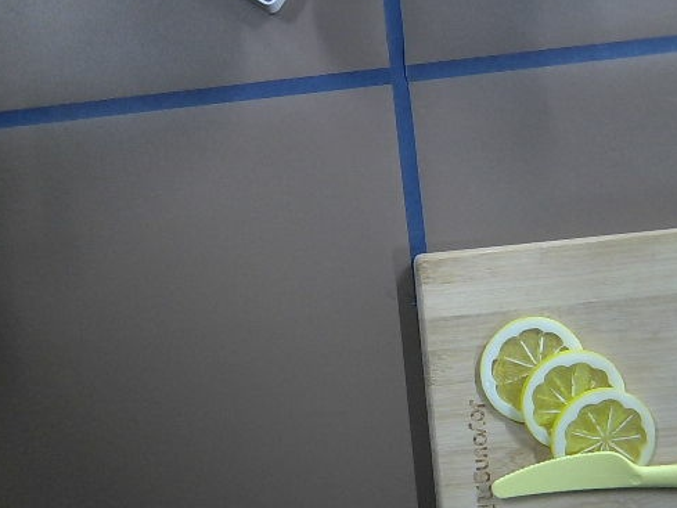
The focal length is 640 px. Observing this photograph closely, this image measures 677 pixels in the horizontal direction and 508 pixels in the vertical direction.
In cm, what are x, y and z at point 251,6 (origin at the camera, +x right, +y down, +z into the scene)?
(-5.1, -14.7, 38.4)

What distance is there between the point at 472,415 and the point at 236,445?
5.52 inches

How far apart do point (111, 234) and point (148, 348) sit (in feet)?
0.233

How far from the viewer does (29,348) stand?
391mm

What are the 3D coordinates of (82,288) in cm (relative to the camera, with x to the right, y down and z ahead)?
(-15.2, 2.1, 38.9)

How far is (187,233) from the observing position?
386 millimetres

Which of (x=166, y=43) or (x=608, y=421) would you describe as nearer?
(x=608, y=421)

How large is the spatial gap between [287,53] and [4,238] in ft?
0.661

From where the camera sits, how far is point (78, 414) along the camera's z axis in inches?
15.33

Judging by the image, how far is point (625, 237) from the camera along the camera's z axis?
359 mm

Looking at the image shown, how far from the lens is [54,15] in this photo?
1.279 feet

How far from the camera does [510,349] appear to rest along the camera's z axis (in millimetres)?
358

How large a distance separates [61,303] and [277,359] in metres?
0.133

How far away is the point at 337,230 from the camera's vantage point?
1.252ft

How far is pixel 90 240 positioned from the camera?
15.31 inches

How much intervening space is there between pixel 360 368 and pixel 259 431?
7.1 cm

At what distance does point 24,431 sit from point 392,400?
22.1 centimetres

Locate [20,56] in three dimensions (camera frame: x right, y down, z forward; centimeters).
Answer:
(-19.0, -11.8, 39.1)

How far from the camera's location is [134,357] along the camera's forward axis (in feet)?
1.272

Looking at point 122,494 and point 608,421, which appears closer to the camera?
point 608,421
